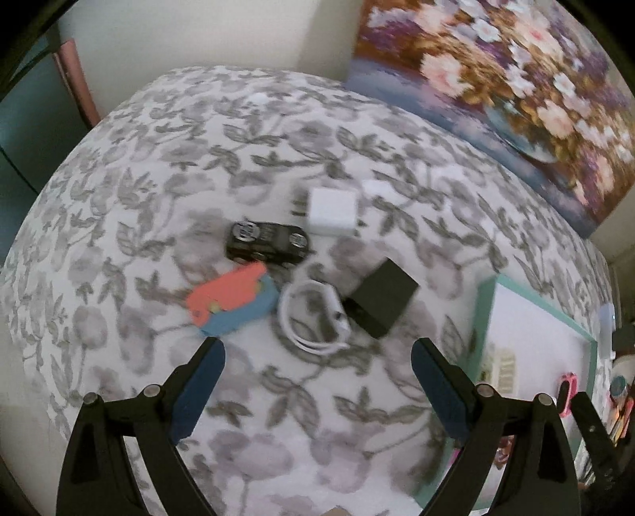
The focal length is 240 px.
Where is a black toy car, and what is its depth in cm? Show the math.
Pixel: (268, 242)
Endpoints: (227, 240), (309, 247)
Size in the image = sqrt((309 - 227)**2 + (247 - 240)**2) = 82 px
Real size ~ 6.9 cm
Distance = focal length * real size / size in the image = 240 * 6.9 / 82 = 20.2 cm
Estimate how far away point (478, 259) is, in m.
0.225
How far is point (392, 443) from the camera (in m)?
0.158
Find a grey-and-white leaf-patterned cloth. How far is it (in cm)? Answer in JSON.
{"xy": [296, 432], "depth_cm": 15.9}
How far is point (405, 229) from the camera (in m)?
0.231
